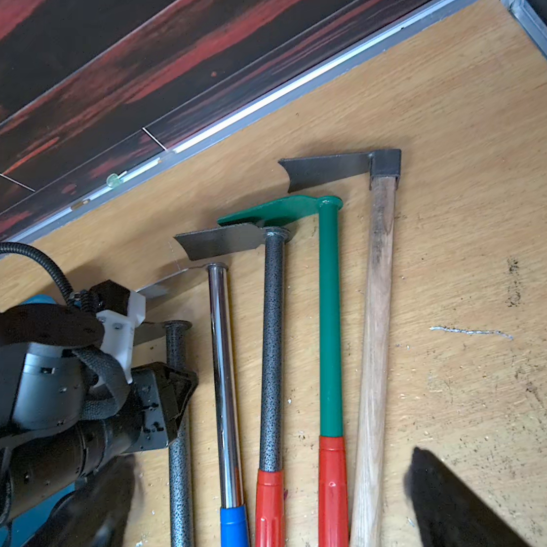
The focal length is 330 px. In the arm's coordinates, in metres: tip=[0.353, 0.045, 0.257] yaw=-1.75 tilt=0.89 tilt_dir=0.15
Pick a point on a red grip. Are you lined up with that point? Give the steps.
Red grip: pixel (333, 489)
Going straight down, the gripper lands at: (359, 435)
Error right in the picture ≈ -0.025 m
Error up in the picture ≈ -0.042 m
Picture right, in the arm's axes = (cos(yaw), sin(yaw)) = (cos(-1.75), sin(-1.75)) = (-0.178, -0.984)
Picture up, in the arm's axes = (-sin(yaw), cos(yaw)) = (0.984, -0.178)
Move = error right × picture right + error up × picture up = -0.025 × (-0.178, -0.984) + (-0.042) × (0.984, -0.178) = (-0.037, 0.032) m
Target = tip + move = (0.353, 0.045) + (-0.037, 0.032) = (0.316, 0.077) m
Distance to move = √((-0.037)² + 0.032²) = 0.049 m
Lined up (within 0.02 m)? 0.049 ≥ 0.02, so no
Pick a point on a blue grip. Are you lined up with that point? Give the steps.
Blue grip: pixel (235, 534)
Going straight down, the gripper lands at: (359, 435)
Error right in the picture ≈ -0.120 m
Error up in the picture ≈ -0.084 m
Picture right, in the arm's axes = (cos(yaw), sin(yaw)) = (cos(-1.75), sin(-1.75)) = (-0.178, -0.984)
Picture up, in the arm's axes = (-sin(yaw), cos(yaw)) = (0.984, -0.178)
Move = error right × picture right + error up × picture up = -0.120 × (-0.178, -0.984) + (-0.084) × (0.984, -0.178) = (-0.061, 0.133) m
Target = tip + move = (0.353, 0.045) + (-0.061, 0.133) = (0.292, 0.178) m
Distance to move = √((-0.061)² + 0.133²) = 0.146 m
Lined up (within 0.02 m)? 0.146 ≥ 0.02, so no
